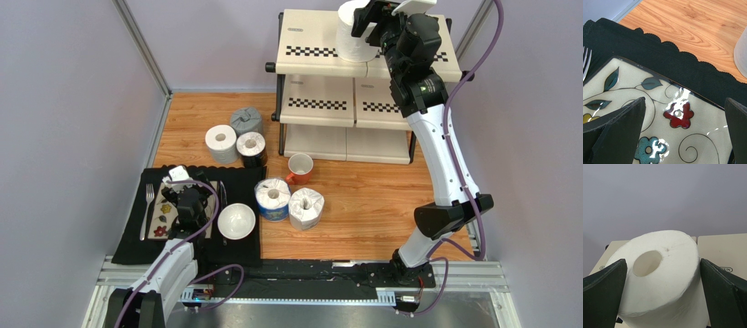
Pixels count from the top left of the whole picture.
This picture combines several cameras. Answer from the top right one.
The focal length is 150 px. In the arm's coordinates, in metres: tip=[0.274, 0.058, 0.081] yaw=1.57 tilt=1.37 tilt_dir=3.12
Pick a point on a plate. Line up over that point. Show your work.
Plate: at (640, 88)
Where the gripper would land: (680, 116)
Gap right in the image ≈ -0.057 m
Gap up in the image ≈ 0.038 m
Image right, in the arm's axes = (cos(yaw), sin(yaw)) = (cos(1.57), sin(1.57)) = (0.001, 1.000)
Image up, in the arm's axes = (-sin(yaw), cos(yaw)) = (-1.000, 0.001)
Move = gap right × image right + gap up × image up = -0.057 × (0.001, 1.000) + 0.038 × (-1.000, 0.001) = (-0.038, -0.057) m
New position = tip + move = (0.274, 0.058) + (-0.038, -0.057) = (0.236, 0.001) m
Length of the move = √((-0.038)² + (-0.057)²) = 0.069 m
Already lined up (within 0.02 m)? 0.069 ≥ 0.02, so no
